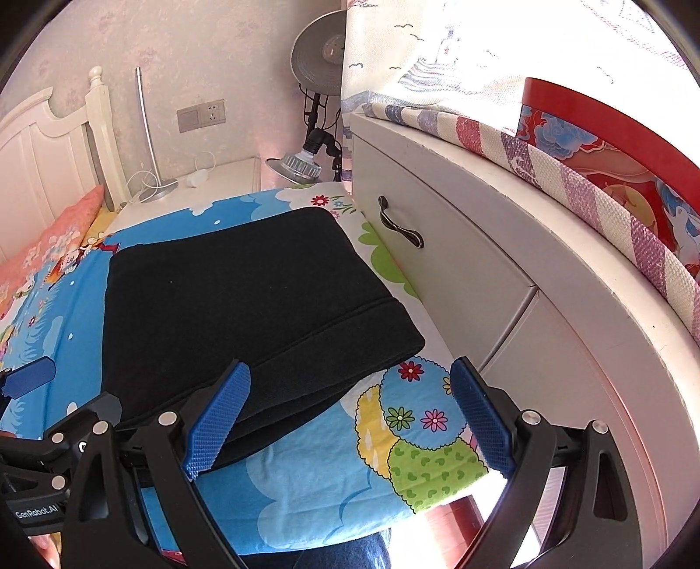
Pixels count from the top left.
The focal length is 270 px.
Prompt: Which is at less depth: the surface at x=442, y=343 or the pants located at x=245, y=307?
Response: pants located at x=245, y=307

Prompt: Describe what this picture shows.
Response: A gripper with blue pads reaches over a colorful bed where a black piece of fabric is laid out, next to a white cabinet by a curtained window.

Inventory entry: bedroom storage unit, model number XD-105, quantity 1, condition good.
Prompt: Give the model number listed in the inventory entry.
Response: XD-105

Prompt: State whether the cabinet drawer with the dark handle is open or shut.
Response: Shut

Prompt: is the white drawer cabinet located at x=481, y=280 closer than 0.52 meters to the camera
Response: yes

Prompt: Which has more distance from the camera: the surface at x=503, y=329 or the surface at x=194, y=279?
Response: surface at x=194, y=279

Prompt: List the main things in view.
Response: Black fabric, a colorful bedspread, a white headboard, a white cabinet, a lamp-like fixture, a wall outlet, a curtain, a red patterned container and a gripper.

